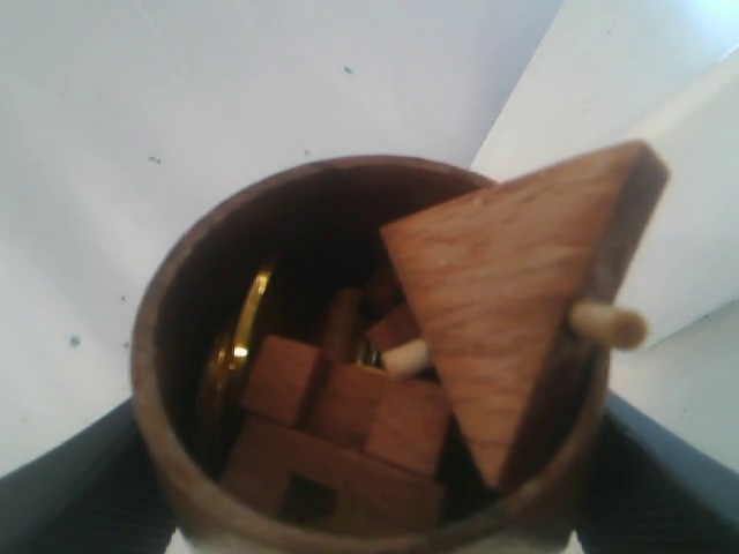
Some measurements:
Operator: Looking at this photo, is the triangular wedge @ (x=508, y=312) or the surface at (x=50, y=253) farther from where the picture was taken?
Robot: That would be the surface at (x=50, y=253).
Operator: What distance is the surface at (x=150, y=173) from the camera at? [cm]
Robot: About 50.1 centimeters from the camera.
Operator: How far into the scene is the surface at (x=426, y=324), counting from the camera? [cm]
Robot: Depth: 8.2 centimeters.
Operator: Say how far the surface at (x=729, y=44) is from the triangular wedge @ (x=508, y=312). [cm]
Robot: 42.8 centimeters or so.
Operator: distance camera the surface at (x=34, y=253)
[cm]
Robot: I'd say 47.0 centimeters.
